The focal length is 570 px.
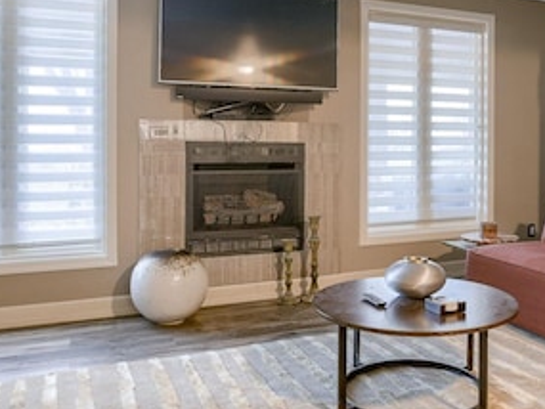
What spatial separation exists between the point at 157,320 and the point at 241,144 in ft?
4.46

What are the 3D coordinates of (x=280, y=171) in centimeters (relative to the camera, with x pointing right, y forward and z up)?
(8, 447, 27)

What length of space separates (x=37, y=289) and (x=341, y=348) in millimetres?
2432

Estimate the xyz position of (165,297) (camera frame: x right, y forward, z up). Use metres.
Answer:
(-0.64, 3.80, -0.57)

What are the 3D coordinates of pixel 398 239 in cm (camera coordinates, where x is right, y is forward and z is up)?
(110, 483, -30)

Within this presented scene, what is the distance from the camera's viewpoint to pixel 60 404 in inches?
108

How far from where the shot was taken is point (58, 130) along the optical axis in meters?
4.05

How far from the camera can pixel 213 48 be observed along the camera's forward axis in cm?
407

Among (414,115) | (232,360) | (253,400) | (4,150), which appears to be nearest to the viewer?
(253,400)

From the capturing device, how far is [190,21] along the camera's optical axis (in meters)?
4.02

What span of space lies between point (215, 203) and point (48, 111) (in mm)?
1268

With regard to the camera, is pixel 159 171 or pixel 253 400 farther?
pixel 159 171

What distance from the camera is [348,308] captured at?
2.46 meters

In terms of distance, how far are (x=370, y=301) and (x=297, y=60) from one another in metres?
2.29

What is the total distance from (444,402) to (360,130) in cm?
256

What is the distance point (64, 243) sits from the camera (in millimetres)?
4132

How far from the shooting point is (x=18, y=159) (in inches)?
158

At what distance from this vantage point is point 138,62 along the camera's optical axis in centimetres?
407

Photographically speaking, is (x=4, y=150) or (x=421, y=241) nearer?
(x=4, y=150)

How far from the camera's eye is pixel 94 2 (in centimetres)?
403

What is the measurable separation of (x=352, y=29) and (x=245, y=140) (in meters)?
1.28

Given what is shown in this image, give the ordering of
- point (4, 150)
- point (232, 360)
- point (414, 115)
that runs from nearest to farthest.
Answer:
point (232, 360) < point (4, 150) < point (414, 115)

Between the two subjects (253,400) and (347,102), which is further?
(347,102)
